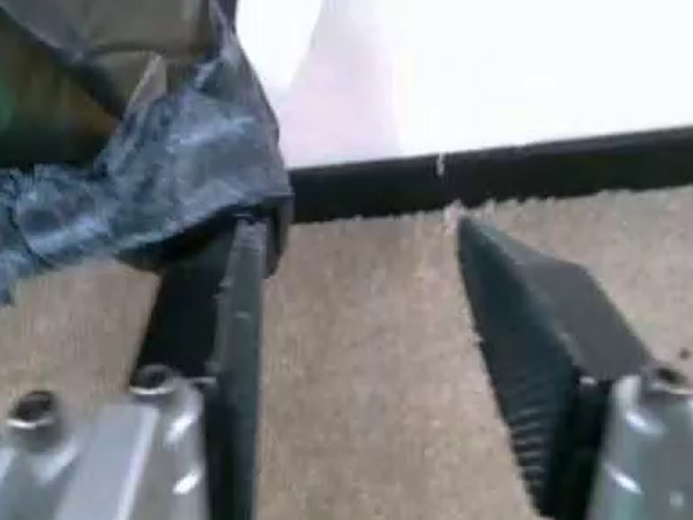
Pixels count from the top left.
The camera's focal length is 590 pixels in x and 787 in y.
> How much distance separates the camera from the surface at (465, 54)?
roughly 21 inches
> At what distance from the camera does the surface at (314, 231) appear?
roughly 24 inches
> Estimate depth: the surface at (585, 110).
roughly 22 inches
